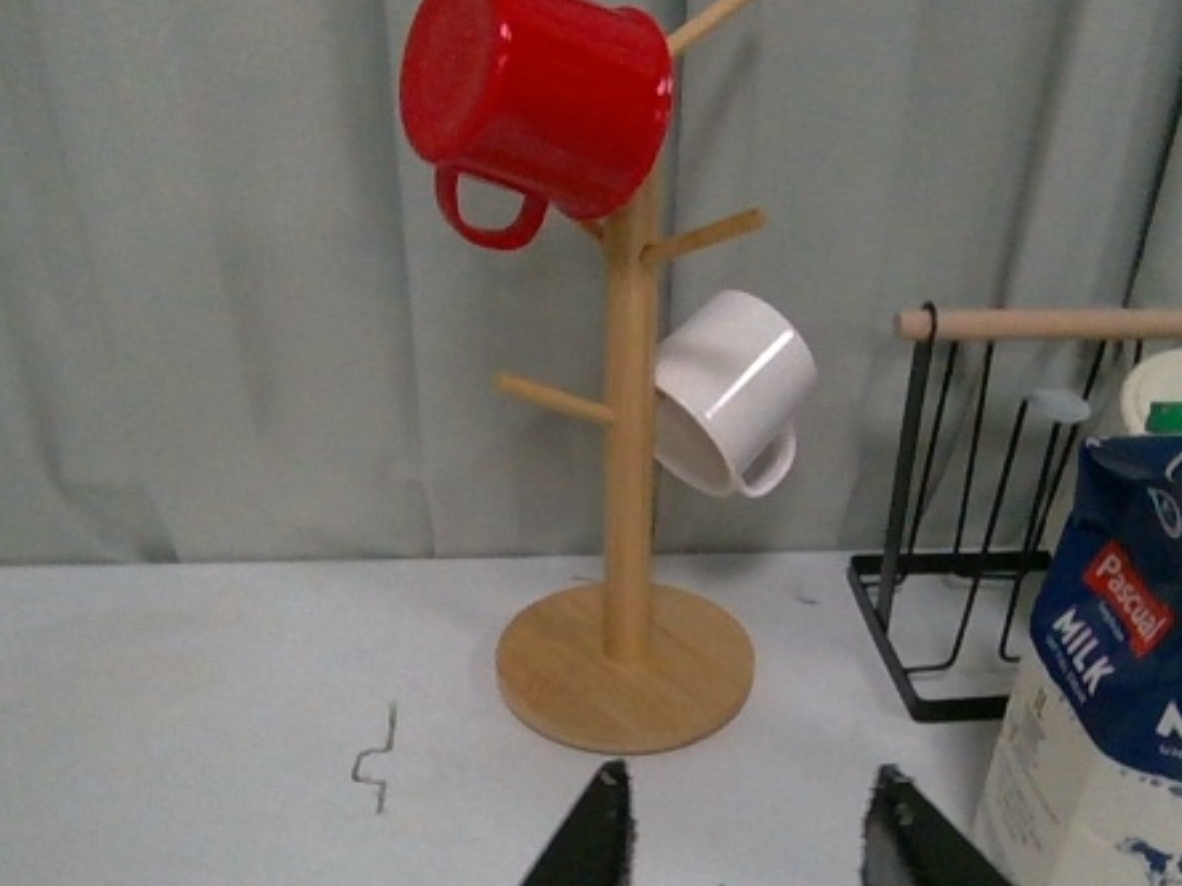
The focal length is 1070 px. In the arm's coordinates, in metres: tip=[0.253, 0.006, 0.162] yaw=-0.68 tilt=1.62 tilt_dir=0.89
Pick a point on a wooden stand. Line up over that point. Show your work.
Wooden stand: at (618, 666)
Spot straight below the gripper: below the image
Gap right in the image: about -0.006 m
Gap up in the image: about 0.344 m
Image right, in the arm's axes = (cos(yaw), sin(yaw)) = (cos(-0.68), sin(-0.68)) = (0.778, -0.629)
Image up, in the arm's axes = (-sin(yaw), cos(yaw)) = (0.629, 0.778)
Move = gap right * image right + gap up * image up = -0.006 * (0.778, -0.629) + 0.344 * (0.629, 0.778) = (0.212, 0.271) m
Goal = tip + move = (0.253, 0.006) + (0.212, 0.271) = (0.465, 0.277) m
Length of the move = sqrt(0.212^2 + 0.271^2) = 0.344 m
Lined up to begin with (within 0.02 m)? 0.344 >= 0.02, so no
